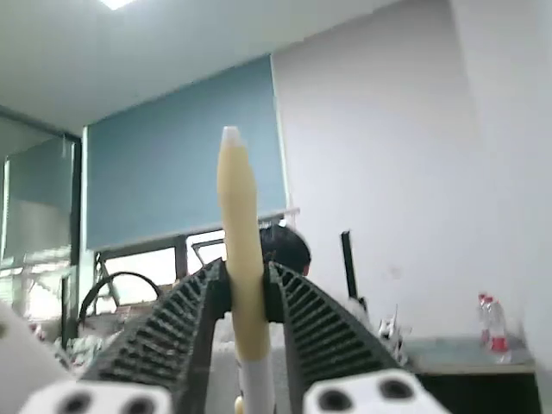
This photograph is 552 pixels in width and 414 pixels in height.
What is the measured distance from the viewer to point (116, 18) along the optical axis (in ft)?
7.40

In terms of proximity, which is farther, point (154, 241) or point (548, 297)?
point (154, 241)

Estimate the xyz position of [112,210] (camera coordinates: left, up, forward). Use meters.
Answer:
(1.291, -0.059, 3.197)

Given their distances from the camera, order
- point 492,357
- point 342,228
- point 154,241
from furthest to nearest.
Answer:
point 154,241
point 342,228
point 492,357

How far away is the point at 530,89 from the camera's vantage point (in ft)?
4.77

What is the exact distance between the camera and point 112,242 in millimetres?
3145

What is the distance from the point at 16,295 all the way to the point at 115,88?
5.877 ft

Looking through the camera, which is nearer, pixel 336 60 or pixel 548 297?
pixel 548 297

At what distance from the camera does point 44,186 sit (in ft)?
10.90

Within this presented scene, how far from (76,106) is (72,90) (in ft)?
0.75

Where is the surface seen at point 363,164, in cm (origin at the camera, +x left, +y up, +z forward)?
(-49.5, 20.5, 208.6)

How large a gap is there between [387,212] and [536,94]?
795 mm

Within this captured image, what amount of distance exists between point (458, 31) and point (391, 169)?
28.56 inches

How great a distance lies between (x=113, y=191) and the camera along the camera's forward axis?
10.556 feet

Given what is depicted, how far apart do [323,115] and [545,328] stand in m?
1.47

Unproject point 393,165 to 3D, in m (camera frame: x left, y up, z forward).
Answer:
(-0.625, 0.191, 1.987)

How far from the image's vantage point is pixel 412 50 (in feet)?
6.66

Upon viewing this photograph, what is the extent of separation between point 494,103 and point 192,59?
1.83 m

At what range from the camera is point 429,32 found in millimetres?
1991

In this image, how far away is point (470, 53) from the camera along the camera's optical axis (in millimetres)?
1820

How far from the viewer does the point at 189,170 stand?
282.0cm

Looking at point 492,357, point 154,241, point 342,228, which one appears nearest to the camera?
point 492,357
